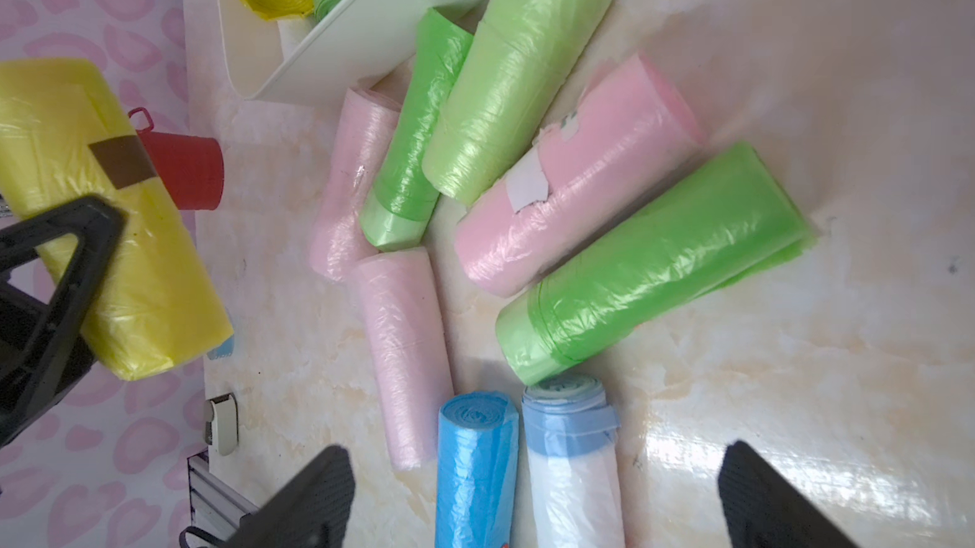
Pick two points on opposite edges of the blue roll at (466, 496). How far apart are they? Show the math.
Physical span ≈ 4.6 cm
Endpoints: (437, 495), (513, 498)
Span in the image = √((513 − 437)² + (498 − 495)²) = 76 px
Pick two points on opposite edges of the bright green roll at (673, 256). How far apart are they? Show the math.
Physical span ≈ 14.5 cm
Endpoints: (507, 358), (783, 190)
Span in the image = √((783 − 507)² + (358 − 190)²) = 323 px
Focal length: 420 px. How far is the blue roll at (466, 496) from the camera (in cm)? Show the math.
Depth = focal length × physical span ÷ span in the image = 420 × 4.6 ÷ 76 = 25.4 cm
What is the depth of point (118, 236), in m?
0.170
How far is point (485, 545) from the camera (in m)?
0.248
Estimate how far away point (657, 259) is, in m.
0.174
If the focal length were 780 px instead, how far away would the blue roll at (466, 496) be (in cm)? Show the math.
Depth = focal length × physical span ÷ span in the image = 780 × 4.6 ÷ 76 = 47.2 cm
